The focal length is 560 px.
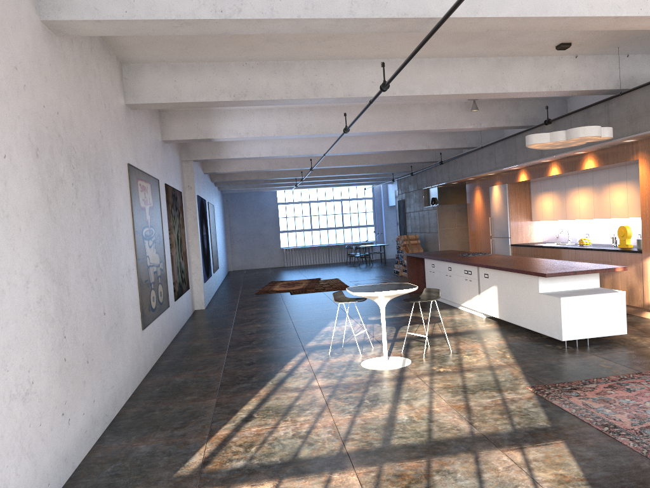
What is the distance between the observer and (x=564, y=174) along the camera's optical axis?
10.9m

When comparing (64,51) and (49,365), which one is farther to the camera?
(64,51)

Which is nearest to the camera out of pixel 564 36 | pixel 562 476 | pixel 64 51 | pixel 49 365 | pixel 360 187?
pixel 562 476

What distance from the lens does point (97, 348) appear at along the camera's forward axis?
17.0 feet

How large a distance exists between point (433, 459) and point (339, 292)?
3.98 m

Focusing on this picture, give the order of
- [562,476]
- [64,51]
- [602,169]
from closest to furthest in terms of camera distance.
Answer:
[562,476], [64,51], [602,169]

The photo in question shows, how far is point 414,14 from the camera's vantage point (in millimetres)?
4799

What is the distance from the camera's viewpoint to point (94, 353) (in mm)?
5074

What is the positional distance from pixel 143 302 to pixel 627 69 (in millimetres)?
7636

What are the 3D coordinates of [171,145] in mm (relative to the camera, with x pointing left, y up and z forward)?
(3535, 2192, 11164)

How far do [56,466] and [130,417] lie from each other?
1.55 meters

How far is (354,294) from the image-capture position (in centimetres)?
662

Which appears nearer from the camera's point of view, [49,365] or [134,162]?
[49,365]

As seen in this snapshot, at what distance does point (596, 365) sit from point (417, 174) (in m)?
12.5

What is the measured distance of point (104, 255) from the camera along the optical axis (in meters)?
5.65

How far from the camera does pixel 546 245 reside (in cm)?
1155

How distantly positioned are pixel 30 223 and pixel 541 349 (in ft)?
19.3

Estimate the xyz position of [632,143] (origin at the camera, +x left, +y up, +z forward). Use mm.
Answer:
(-4357, 1725, 8639)

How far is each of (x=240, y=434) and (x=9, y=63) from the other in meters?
3.31

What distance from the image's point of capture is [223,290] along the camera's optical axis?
17368 mm

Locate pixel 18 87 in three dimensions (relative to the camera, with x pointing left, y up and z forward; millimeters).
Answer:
(2238, 1141, 3800)

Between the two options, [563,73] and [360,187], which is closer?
[563,73]

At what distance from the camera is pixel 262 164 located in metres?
16.0
